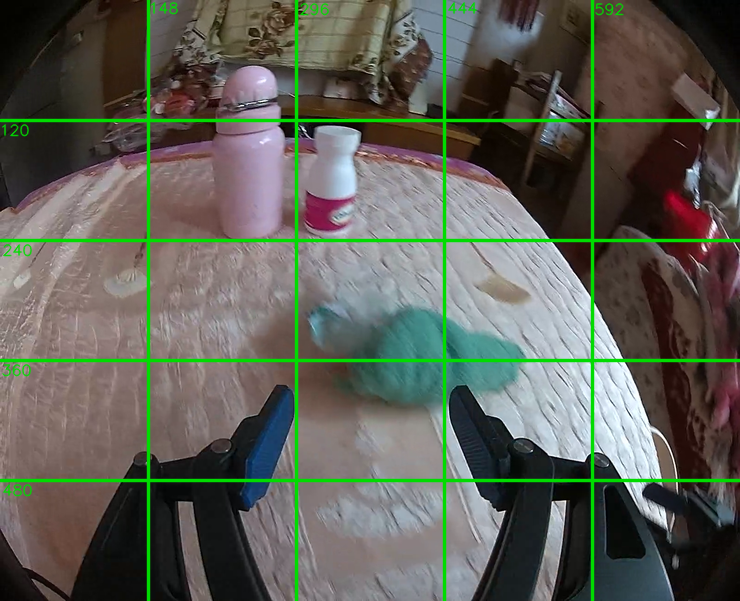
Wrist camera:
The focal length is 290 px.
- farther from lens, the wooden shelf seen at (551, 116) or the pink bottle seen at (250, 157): the wooden shelf
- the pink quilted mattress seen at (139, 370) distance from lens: 15.4cm
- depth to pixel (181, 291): 20.4cm
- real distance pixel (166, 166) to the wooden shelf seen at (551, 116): 140.9cm
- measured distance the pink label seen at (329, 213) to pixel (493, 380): 20.3cm
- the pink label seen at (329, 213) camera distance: 25.6cm
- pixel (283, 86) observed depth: 103.2cm
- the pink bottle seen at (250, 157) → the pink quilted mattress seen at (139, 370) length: 18.8cm
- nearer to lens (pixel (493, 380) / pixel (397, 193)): pixel (493, 380)
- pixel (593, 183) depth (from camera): 101.9cm
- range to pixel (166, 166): 35.7cm
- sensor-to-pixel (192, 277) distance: 21.6cm
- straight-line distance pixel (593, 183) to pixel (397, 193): 141.4cm
